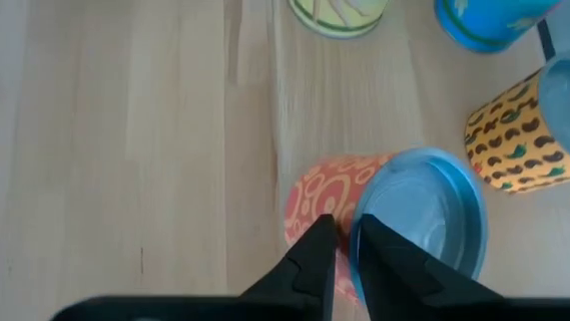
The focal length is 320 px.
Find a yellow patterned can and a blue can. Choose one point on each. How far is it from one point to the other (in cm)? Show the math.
Yellow patterned can: at (343, 19), depth ~ 19.4 cm
Blue can: at (485, 24), depth ~ 20.6 cm
Gap across the image ~ 9.3 cm
Depth gap = 20.6 - 19.4 = 1.2 cm
Total distance = sqrt(gap across the image**2 + depth gap**2) = sqrt(9.3**2 + 1.2**2) = 9.4 cm
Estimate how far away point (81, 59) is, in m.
0.324
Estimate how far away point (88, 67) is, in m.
0.323
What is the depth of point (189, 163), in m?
0.319
